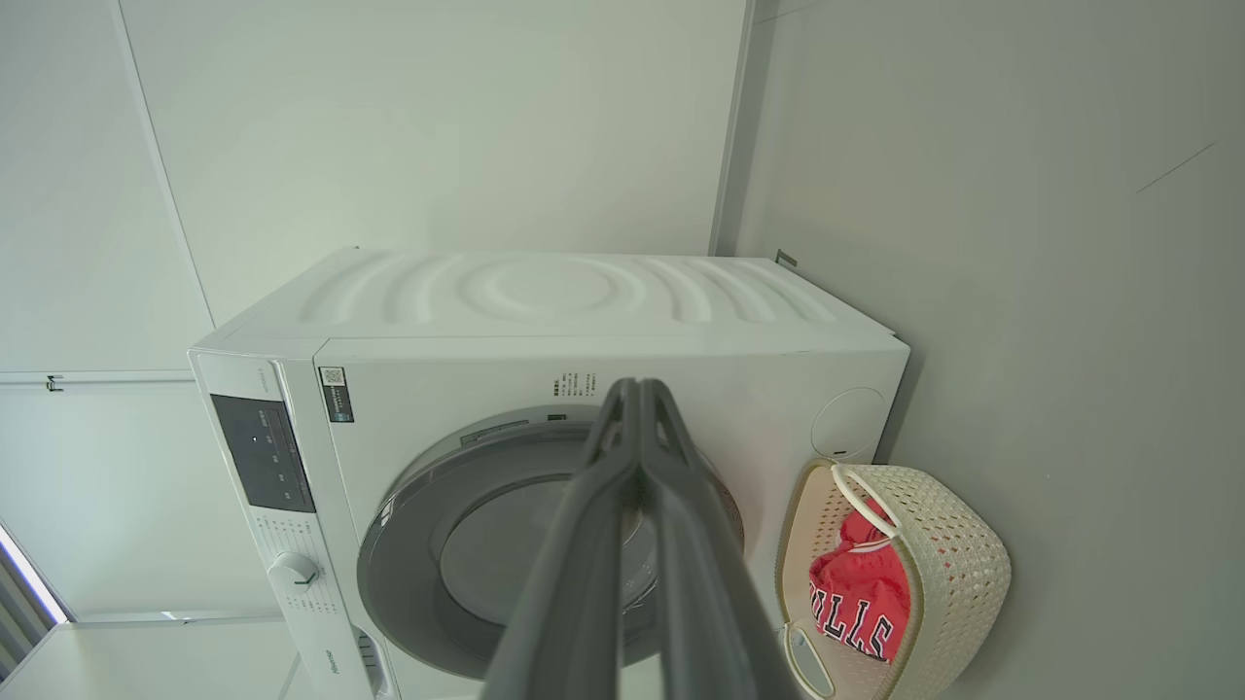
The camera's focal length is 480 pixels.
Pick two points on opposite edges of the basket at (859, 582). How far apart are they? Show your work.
Actual size ≈ 25.5 cm
Opposite edges: (779, 575), (1003, 595)
Size in the image = √((1003 - 779)² + (595 - 575)²) = 225 px
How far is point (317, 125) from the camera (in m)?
0.925
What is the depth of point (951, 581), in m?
0.426
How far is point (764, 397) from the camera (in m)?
0.551
